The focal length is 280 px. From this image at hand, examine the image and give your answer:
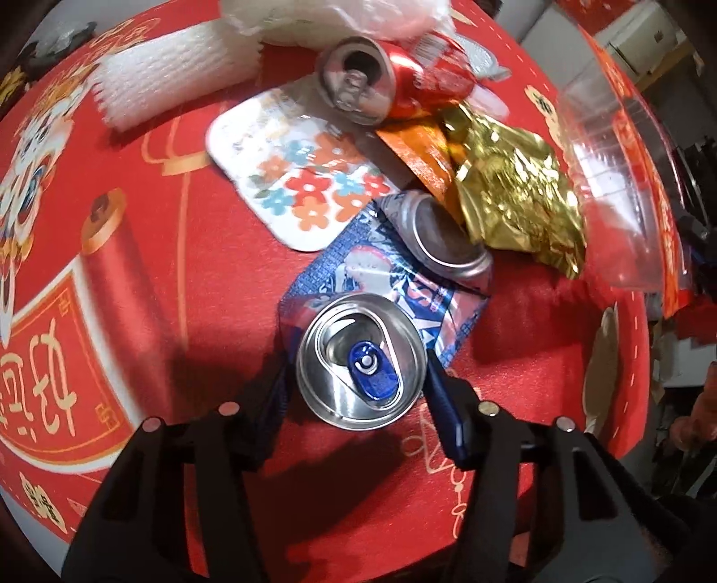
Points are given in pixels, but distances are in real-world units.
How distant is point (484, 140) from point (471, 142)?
11mm

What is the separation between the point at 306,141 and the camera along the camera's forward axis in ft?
0.485

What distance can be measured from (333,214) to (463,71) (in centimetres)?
12.5

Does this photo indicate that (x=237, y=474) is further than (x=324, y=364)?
No

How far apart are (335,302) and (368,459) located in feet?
0.300

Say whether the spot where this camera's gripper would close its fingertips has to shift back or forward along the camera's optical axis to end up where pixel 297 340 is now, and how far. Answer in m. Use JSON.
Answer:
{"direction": "back", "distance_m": 0.034}

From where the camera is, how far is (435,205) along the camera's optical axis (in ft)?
0.442

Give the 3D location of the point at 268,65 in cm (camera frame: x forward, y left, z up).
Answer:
(16.1, 7.4, 18.2)

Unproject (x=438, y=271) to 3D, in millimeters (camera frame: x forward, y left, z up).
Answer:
(132, -39, 8)

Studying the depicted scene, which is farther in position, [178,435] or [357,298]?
[357,298]

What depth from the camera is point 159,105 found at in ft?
0.395

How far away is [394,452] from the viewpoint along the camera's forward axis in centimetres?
12.8

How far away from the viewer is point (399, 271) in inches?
5.30

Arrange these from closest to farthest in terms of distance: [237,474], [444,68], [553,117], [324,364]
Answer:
[237,474] → [324,364] → [444,68] → [553,117]

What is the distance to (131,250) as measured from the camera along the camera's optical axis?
12.2 centimetres

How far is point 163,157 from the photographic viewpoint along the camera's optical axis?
135 mm

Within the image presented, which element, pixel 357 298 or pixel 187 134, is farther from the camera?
pixel 187 134

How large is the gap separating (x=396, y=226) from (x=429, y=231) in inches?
0.63

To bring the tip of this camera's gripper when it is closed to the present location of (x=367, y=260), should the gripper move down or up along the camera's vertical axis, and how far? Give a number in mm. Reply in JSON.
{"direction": "up", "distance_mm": 48}

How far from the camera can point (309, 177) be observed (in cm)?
14.6

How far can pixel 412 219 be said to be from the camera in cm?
12.9

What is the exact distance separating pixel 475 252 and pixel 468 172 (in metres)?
0.043

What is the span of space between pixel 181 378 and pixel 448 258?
0.150m

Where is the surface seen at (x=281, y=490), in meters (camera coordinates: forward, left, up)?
(0.114, 0.041, -0.109)

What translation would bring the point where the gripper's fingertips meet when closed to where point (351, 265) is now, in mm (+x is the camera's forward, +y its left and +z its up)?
(3, 3, 46)

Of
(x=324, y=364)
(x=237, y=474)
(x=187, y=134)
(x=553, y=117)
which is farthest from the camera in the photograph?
(x=553, y=117)

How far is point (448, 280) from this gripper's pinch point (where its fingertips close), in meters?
0.061
